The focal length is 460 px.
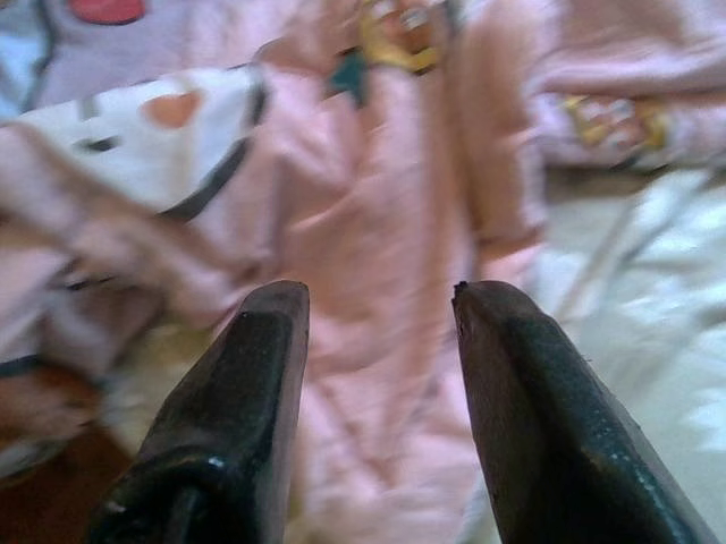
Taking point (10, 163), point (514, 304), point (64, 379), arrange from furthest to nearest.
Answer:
point (64, 379)
point (10, 163)
point (514, 304)

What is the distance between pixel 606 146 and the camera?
0.299m

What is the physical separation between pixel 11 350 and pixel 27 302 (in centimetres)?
2.7

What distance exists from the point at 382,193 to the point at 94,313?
18.9cm

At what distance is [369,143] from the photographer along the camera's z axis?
0.832 ft

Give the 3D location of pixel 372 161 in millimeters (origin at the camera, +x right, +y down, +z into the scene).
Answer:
(8, -59, 250)

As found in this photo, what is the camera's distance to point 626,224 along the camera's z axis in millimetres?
303

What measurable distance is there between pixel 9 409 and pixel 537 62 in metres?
0.334

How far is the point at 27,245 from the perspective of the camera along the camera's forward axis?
0.243 m

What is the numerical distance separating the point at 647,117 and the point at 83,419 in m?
0.430

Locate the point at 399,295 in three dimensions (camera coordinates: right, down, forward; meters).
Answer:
(0.023, 0.015, 0.258)

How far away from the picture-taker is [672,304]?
28.9 centimetres

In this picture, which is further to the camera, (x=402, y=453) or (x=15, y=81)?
(x=15, y=81)

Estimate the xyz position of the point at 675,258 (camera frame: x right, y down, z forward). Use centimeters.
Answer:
(21.4, -0.6, 30.0)

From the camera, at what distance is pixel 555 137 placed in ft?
0.963

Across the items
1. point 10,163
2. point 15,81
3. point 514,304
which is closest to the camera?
point 514,304

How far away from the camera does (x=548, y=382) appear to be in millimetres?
61

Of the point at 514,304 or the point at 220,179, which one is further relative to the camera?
the point at 220,179

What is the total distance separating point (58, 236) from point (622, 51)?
36.4 cm

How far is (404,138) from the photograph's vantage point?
0.817 ft

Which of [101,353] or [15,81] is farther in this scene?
[15,81]

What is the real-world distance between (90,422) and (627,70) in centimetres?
43.3

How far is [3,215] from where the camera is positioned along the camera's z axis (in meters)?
0.239
